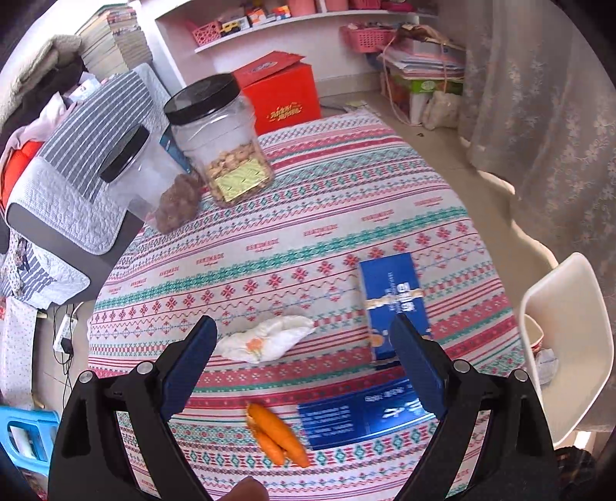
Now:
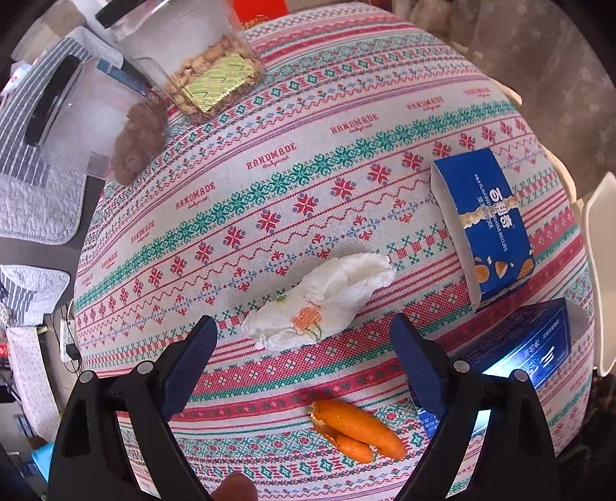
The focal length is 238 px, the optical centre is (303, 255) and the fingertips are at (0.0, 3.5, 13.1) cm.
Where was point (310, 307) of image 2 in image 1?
[257, 339]
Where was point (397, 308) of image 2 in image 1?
[317, 355]
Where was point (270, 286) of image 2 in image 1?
[242, 325]
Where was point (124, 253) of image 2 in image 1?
[152, 281]
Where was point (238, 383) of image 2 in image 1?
[207, 384]
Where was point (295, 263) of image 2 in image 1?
[260, 315]
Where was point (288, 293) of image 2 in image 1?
[249, 330]
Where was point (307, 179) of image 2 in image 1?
[280, 264]
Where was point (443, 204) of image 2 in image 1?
[363, 292]
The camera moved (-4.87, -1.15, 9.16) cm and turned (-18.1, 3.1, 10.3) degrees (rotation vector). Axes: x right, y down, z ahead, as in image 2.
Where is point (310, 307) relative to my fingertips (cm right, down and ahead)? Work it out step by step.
Match in image 1: (257, 339)
Lens distortion: small
Corrected for the turn = (257, 339) rotated by (18.1, -3.1, -10.3) degrees = (255, 269)
Disparity in x = 255 - 310 = -55 px
Pixels from centre = 255 - 303 = -48 px
Depth = (focal length * move right - pixels from centre * move ahead) / disparity = (238 * (-4.87) - (-48) * 9.16) / (-55) = (-1159.06 - (-439.68)) / (-55) = -719.38 / (-55) = 13.1 cm
Right of the camera = (x - centre x) * depth / focal length = (310 - 303) * 13.1 / 238 = 0.4 cm
Down from the camera = (y - centre y) * depth / focal length = (307 - 255) * 13.1 / 238 = 2.9 cm
Offset = (right, down, depth) - fingertips = (0.4, 2.9, 13.1) - (0.0, 3.5, 13.1) = (0.4, -0.6, 0.0) cm
Between the fingers? yes
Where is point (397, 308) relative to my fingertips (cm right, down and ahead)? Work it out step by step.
Match in image 1: (317, 355)
Lens distortion: small
Corrected for the turn = (317, 355) rotated by (18.1, -3.1, -10.3) degrees = (313, 272)
Disparity in x = 313 - 397 = -84 px
Pixels from centre = 313 - 303 = 10 px
Depth = (focal length * move right - pixels from centre * move ahead) / disparity = (238 * (-4.87) - 10 * 9.16) / (-84) = (-1159.06 - 91.6) / (-84) = -1250.66 / (-84) = 14.9 cm
Right of the camera: about 6.4 cm
Down from the camera: about 3.6 cm
Offset = (right, down, depth) - fingertips = (6.4, 3.6, 14.9) - (0.0, 3.5, 13.1) = (6.4, 0.1, 1.8) cm
Between the fingers? no
